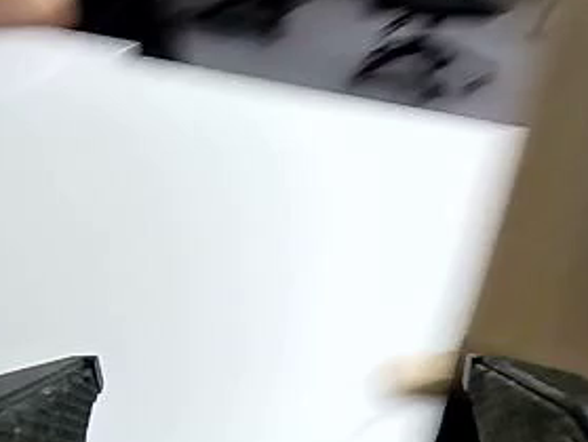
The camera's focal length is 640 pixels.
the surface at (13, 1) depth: 0.877 m
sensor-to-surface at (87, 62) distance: 0.786 m
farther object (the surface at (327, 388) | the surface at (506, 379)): the surface at (327, 388)
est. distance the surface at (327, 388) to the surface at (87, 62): 0.589 m
